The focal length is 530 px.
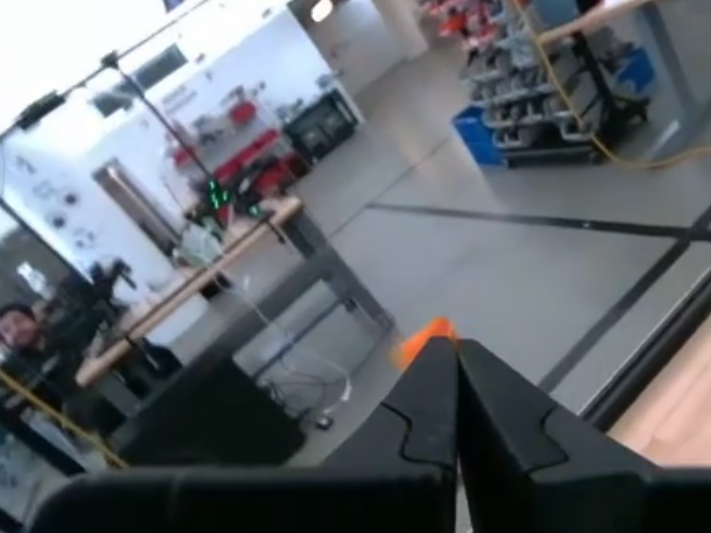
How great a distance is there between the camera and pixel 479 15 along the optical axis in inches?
115.51

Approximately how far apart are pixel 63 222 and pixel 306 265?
2.292 meters

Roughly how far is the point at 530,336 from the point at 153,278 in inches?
71.30

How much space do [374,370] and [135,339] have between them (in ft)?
3.533

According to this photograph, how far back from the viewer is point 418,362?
91 mm

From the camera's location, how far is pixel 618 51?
3045 millimetres

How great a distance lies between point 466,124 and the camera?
374.2 centimetres

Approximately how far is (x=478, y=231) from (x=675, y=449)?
2780 millimetres

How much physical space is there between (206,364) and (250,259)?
66.9 centimetres

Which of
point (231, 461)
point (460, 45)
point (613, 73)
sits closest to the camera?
point (231, 461)

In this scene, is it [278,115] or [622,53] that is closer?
[622,53]

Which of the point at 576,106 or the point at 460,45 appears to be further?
the point at 460,45

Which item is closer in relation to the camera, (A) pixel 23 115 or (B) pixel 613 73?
(B) pixel 613 73

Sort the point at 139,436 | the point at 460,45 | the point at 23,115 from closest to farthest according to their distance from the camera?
the point at 139,436, the point at 460,45, the point at 23,115

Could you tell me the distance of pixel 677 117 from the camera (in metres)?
2.637

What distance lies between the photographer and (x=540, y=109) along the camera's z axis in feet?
9.721

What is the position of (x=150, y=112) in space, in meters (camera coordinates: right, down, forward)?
(-1.524, -1.153, 4.160)

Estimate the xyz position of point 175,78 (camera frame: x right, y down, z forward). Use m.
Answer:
(-1.365, -1.440, 4.224)

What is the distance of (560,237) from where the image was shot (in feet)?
8.151

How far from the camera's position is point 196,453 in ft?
7.357

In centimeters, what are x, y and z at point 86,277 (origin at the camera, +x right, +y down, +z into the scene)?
(-138.0, 5.7, 288.0)

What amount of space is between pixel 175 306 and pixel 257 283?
438mm

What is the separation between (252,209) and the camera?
286.7 centimetres
